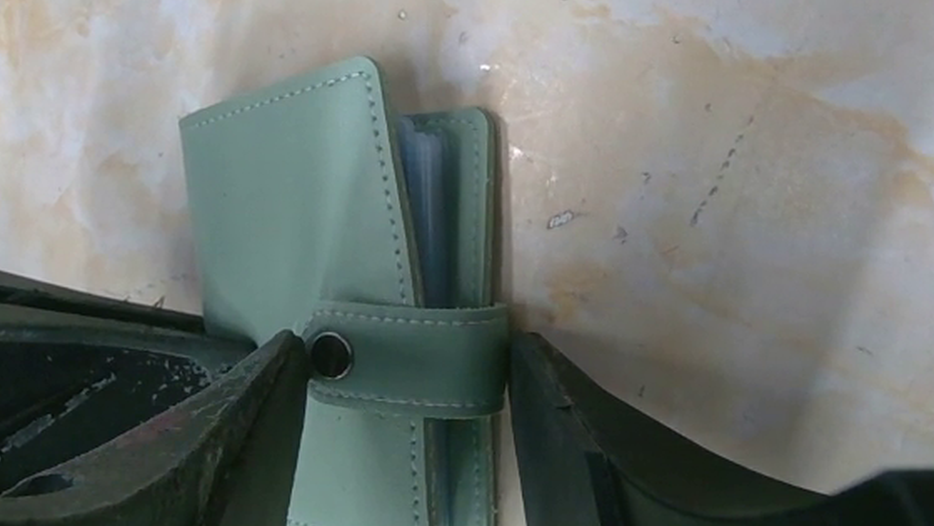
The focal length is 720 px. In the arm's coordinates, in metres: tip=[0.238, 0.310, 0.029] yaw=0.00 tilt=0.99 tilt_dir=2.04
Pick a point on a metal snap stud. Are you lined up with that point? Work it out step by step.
Metal snap stud: pixel (332, 356)
Going straight down, the gripper lands at: (410, 344)
Gap right in the picture ≈ -0.013 m
Gap up in the picture ≈ -0.002 m
Picture right, in the arm's axes = (cos(yaw), sin(yaw)) = (cos(0.00), sin(0.00)) = (1.000, 0.000)
Picture up, in the arm's axes = (-sin(yaw), cos(yaw)) = (0.000, 1.000)
Move = gap right × picture right + gap up × picture up = -0.013 × (1.000, 0.000) + (-0.002) × (0.000, 1.000) = (-0.013, -0.002) m
Target = tip + move = (0.238, 0.310) + (-0.013, -0.002) = (0.225, 0.308) m
Length of the move = √((-0.013)² + (-0.002)²) = 0.013 m
Lined up (within 0.02 m)? 0.013 < 0.02, so yes
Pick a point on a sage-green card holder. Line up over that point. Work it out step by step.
Sage-green card holder: pixel (297, 202)
Going straight down, the gripper lands at: (410, 344)
Gap right in the picture ≈ -0.027 m
Gap up in the picture ≈ 0.029 m
Picture right, in the arm's axes = (cos(yaw), sin(yaw)) = (cos(0.00), sin(0.00)) = (1.000, 0.000)
Picture up, in the arm's axes = (-sin(yaw), cos(yaw)) = (0.000, 1.000)
Move = gap right × picture right + gap up × picture up = -0.027 × (1.000, 0.000) + 0.029 × (0.000, 1.000) = (-0.027, 0.029) m
Target = tip + move = (0.238, 0.310) + (-0.027, 0.029) = (0.211, 0.339) m
Length of the move = √((-0.027)² + 0.029²) = 0.040 m
Already lined up (within 0.02 m)? 0.040 ≥ 0.02, so no
